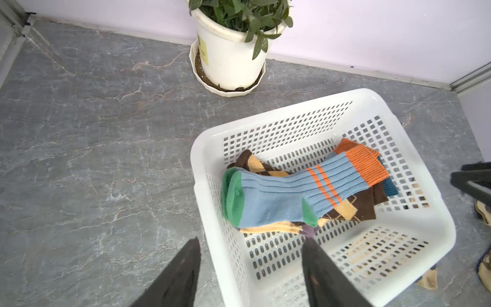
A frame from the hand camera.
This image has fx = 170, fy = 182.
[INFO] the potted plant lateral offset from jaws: 0.011 m to the left
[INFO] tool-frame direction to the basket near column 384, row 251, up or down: Down
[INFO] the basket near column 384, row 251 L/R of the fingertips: Right
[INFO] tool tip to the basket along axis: 0.113 m
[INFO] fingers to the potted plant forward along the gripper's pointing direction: 0.229 m
